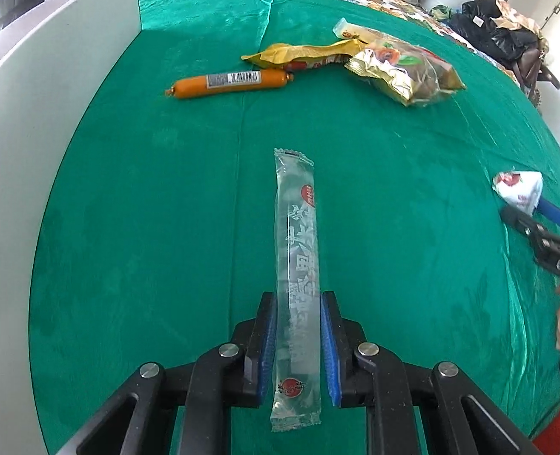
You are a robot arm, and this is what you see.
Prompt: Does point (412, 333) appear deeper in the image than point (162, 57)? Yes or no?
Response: No.

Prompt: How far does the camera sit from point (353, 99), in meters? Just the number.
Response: 0.205

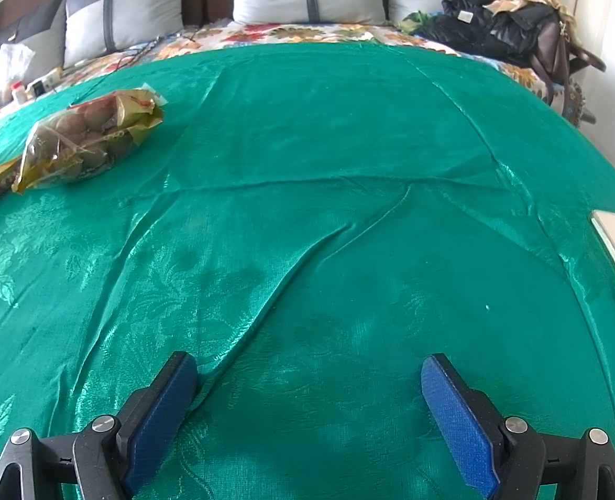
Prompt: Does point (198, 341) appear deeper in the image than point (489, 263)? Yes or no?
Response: No.

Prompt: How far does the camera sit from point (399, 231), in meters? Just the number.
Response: 0.159

